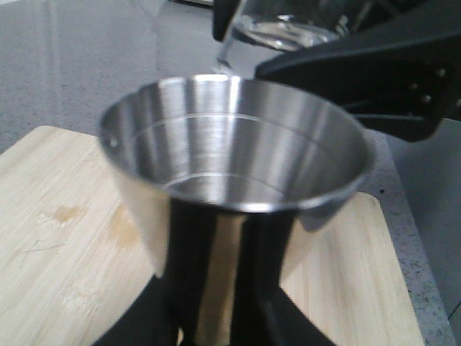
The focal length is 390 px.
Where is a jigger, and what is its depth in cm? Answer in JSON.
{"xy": [234, 168], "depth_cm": 9.5}
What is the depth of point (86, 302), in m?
0.189
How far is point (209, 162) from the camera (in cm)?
9.4
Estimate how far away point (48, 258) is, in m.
0.208
